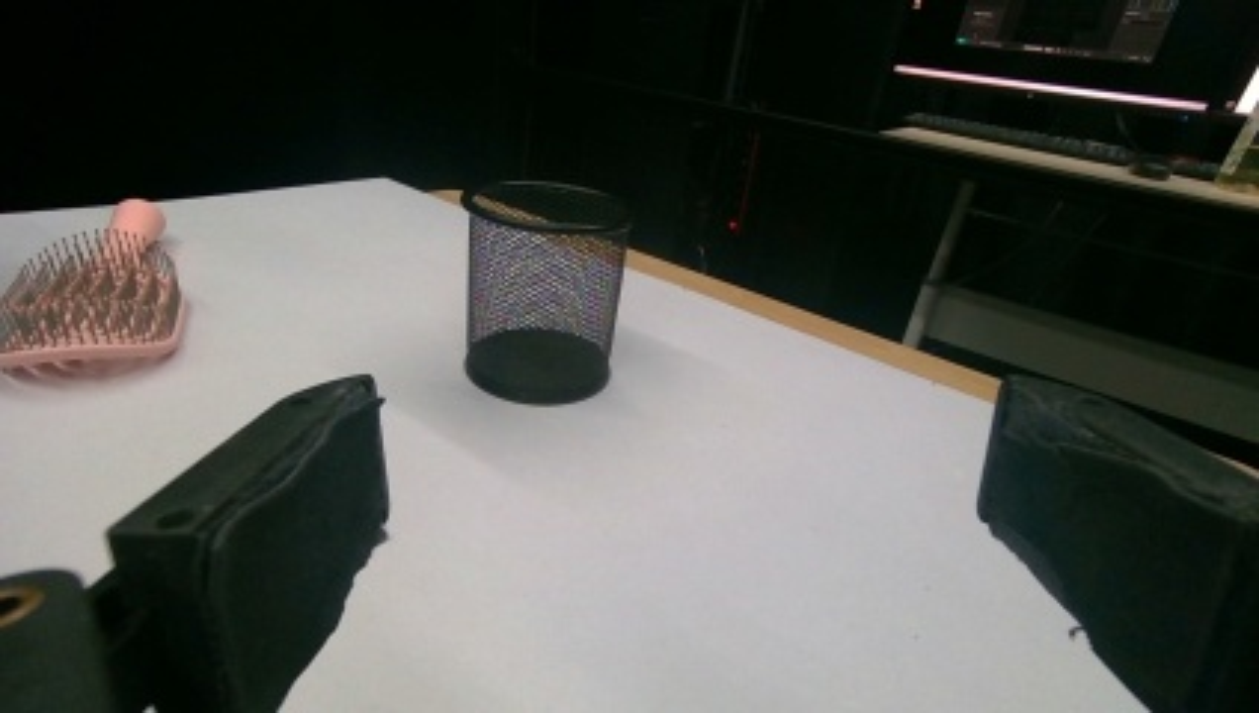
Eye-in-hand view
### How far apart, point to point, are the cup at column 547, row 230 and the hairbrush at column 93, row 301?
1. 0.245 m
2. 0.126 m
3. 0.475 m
1

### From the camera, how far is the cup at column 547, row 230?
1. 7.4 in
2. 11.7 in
2

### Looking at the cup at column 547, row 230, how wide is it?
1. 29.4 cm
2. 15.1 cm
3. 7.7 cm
3

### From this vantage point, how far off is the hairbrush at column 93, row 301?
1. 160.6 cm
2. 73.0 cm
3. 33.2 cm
3

